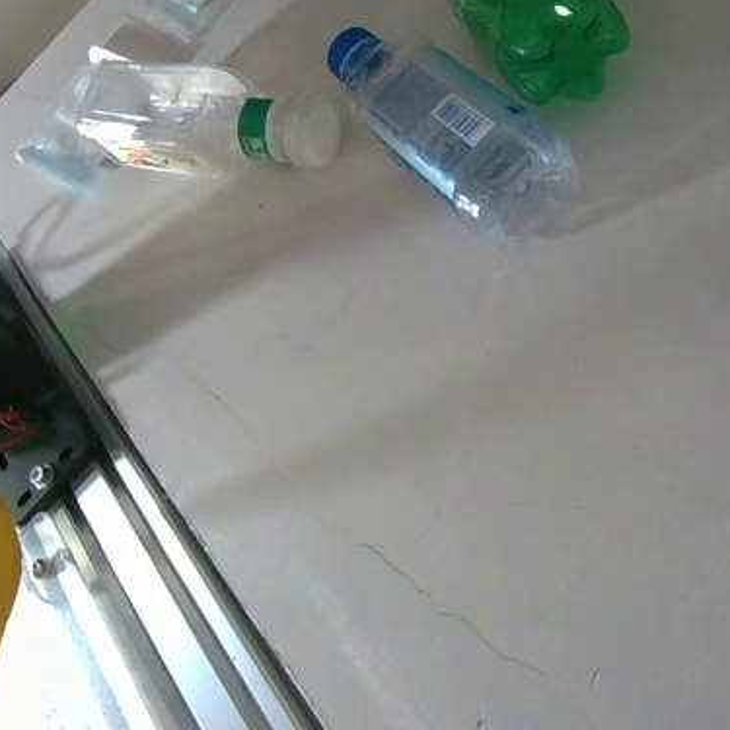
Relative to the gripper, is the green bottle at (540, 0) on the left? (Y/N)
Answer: N.
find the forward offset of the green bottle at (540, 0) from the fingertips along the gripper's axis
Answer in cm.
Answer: Approximately 30.4 centimeters.
